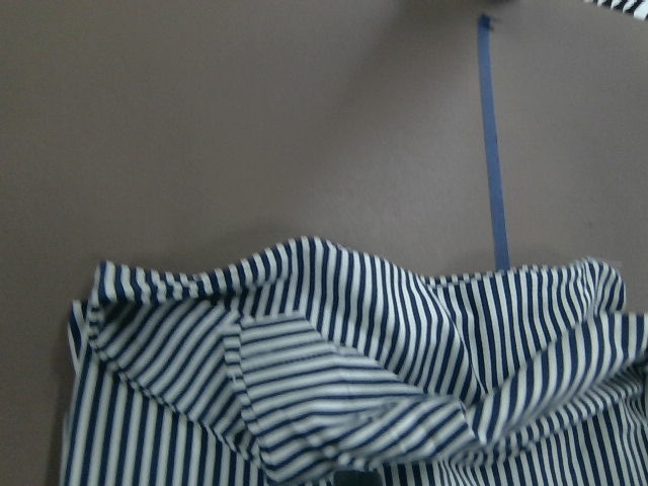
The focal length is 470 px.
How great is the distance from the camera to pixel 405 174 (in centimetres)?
30.6

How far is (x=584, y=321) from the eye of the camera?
0.960 feet

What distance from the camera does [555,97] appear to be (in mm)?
372

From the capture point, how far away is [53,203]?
236 mm

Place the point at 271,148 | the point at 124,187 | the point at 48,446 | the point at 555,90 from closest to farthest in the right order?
the point at 48,446
the point at 124,187
the point at 271,148
the point at 555,90

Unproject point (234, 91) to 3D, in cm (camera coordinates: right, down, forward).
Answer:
(-5.5, -9.4, 28.9)

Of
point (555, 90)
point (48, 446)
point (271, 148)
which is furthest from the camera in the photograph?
point (555, 90)

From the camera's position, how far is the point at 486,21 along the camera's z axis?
37.6 cm

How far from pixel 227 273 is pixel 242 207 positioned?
0.148 feet

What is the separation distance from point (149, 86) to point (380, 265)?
169 mm

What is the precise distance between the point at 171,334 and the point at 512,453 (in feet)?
0.629

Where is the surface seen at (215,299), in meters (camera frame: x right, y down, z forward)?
(-0.055, 0.027, 0.236)

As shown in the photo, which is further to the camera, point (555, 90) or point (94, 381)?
point (555, 90)

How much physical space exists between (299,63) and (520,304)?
0.208m

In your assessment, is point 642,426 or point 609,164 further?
point 609,164

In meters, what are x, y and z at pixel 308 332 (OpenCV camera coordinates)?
(-0.008, 0.045, 0.243)

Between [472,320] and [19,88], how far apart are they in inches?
11.07

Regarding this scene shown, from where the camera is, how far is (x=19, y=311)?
0.712 ft

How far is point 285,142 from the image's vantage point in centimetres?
28.7

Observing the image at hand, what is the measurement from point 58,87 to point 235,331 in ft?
0.545

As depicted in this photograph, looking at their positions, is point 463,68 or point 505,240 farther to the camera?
point 463,68

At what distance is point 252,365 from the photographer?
22.9 cm

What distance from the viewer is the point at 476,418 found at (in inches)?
9.72
